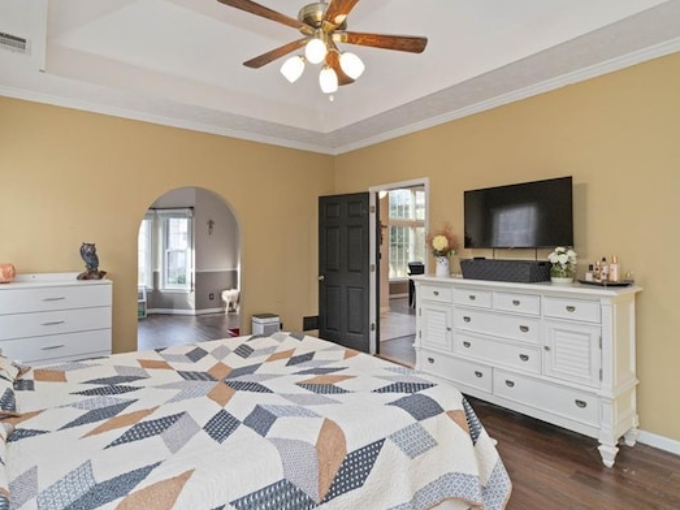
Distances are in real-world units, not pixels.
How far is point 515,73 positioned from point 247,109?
8.59ft

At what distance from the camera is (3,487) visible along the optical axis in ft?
3.33

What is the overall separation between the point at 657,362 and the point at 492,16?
272 cm

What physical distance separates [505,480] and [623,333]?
167 cm

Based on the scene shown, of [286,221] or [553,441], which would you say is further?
[286,221]

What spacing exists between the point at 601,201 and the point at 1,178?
16.2ft

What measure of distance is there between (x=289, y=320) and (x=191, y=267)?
3.48 meters

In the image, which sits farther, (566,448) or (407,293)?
(407,293)

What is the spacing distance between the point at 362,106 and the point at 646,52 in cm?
248

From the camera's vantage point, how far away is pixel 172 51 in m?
3.51

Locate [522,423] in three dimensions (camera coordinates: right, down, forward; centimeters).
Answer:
(139, 129, 313)

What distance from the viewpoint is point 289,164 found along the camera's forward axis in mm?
5296

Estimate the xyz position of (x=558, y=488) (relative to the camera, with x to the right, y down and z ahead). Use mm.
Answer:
(1231, 1319, 2303)

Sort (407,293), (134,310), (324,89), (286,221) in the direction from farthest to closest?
(407,293) → (286,221) → (134,310) → (324,89)

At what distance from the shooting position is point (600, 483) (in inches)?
92.8

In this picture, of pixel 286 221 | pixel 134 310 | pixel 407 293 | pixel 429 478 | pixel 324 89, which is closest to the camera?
pixel 429 478

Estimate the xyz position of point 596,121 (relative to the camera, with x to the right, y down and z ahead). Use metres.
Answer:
(1.95, -1.02, 3.15)

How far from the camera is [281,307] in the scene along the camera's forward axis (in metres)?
5.24

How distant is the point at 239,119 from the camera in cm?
439

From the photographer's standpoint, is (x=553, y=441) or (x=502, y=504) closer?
(x=502, y=504)

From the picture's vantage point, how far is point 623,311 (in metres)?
2.75

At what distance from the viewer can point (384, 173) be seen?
4965mm

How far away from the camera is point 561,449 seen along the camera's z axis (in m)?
2.73
